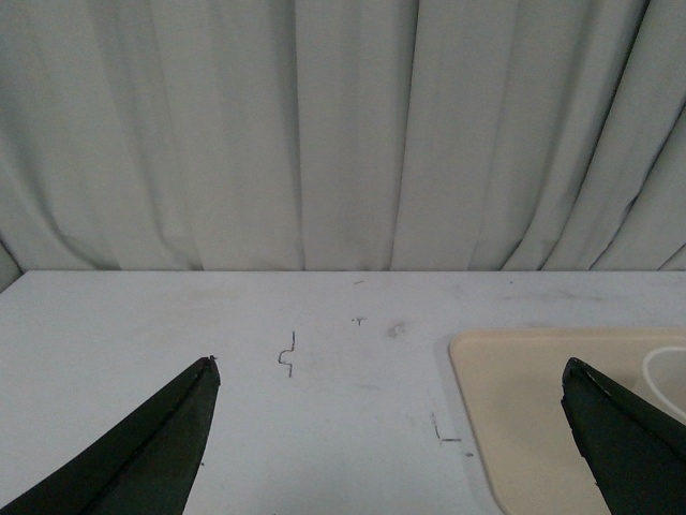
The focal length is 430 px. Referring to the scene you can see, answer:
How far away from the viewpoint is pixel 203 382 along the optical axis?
3.57 inches

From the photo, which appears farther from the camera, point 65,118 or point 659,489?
point 65,118

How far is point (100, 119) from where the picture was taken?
0.457 meters

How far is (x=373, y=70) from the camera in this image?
0.428 meters

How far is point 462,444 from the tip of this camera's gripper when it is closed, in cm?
31.1

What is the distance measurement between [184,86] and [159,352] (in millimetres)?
284

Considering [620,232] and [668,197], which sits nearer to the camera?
[668,197]

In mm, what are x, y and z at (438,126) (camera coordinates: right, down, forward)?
(104, -148, 460)

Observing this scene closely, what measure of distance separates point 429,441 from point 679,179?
0.432 m

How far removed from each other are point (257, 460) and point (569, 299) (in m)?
0.437

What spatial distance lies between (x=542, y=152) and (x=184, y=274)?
49.2 centimetres

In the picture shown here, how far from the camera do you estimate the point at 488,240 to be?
22.41 inches

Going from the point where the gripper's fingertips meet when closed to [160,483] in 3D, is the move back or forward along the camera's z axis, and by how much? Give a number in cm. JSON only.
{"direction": "back", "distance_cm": 2.6}

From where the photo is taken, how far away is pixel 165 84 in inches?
17.17

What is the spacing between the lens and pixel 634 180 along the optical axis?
20.00 inches

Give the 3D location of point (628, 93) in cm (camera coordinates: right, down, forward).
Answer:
(30.3, -18.0, 44.9)

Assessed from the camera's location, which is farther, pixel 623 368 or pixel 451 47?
pixel 623 368

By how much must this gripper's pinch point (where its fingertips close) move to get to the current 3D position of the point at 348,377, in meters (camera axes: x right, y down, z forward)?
(-0.002, 0.094, 0.334)

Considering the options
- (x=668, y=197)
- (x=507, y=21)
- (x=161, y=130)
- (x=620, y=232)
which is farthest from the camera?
(x=620, y=232)

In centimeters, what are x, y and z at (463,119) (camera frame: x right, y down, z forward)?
(13.0, -15.4, 45.7)

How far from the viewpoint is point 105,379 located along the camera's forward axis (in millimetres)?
433

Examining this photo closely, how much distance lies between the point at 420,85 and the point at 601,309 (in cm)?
36.2

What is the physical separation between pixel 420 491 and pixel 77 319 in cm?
44.0

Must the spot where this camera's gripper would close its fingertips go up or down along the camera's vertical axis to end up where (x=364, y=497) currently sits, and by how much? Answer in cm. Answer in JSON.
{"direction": "down", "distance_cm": 15.8}

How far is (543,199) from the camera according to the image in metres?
0.522

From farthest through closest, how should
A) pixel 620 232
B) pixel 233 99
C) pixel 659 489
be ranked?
pixel 620 232 > pixel 233 99 > pixel 659 489

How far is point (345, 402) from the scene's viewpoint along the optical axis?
407 millimetres
